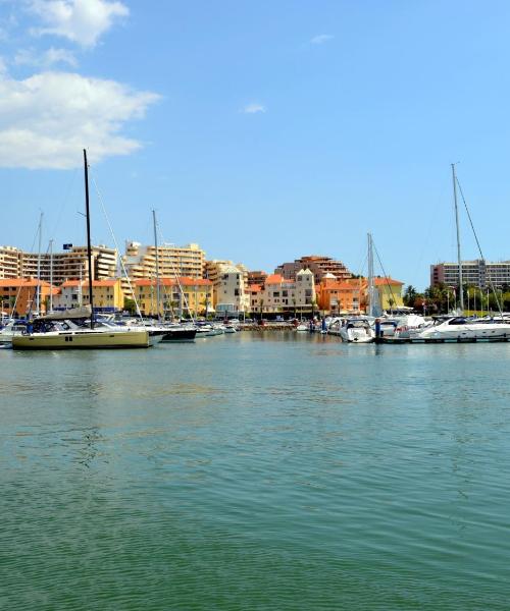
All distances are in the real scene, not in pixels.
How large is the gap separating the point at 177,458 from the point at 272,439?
136 inches

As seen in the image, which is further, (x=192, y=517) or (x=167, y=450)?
(x=167, y=450)

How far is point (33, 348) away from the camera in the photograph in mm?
67125

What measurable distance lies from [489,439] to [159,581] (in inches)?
504

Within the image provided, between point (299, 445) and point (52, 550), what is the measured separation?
31.1 feet

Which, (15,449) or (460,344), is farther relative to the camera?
(460,344)

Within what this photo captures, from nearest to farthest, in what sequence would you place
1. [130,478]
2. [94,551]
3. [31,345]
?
[94,551] → [130,478] → [31,345]

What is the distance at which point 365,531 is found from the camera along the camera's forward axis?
1235 centimetres

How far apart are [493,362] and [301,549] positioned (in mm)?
43332

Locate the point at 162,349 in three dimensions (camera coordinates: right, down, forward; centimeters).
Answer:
(-885, 426, 7331)

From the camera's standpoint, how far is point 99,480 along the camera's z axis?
1638 centimetres

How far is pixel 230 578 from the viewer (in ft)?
34.2

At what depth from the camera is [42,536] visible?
484 inches

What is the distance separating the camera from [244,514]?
530 inches

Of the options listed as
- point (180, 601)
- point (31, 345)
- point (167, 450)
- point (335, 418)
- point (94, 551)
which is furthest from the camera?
point (31, 345)

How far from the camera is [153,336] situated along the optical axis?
77.1m

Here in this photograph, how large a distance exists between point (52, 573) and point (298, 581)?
3419mm

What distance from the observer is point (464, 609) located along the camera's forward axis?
30.5ft

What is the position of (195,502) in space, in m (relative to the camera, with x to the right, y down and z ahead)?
(-1.12, 3.69, 14.30)

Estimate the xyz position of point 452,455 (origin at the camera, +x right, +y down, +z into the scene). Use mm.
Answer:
(4773, 3638, 18484)

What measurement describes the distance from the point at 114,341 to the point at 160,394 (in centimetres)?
3376

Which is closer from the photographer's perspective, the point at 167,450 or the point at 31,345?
the point at 167,450

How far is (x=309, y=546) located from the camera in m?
11.7
